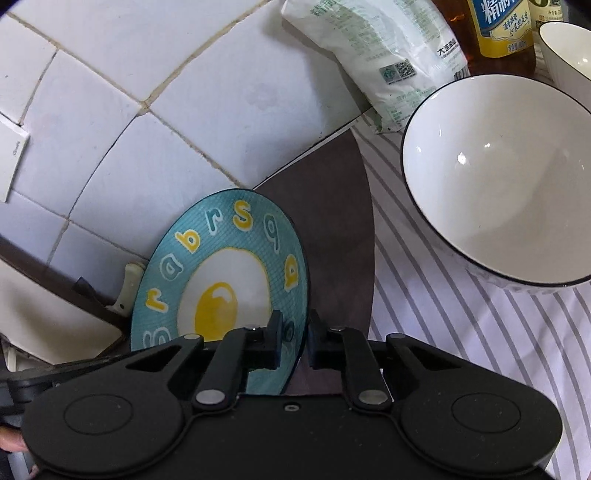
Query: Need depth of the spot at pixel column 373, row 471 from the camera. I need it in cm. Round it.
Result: 4
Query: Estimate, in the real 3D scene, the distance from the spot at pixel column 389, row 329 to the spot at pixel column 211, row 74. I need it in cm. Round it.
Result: 20
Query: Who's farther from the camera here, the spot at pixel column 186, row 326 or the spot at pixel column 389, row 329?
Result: spot at pixel column 186, row 326
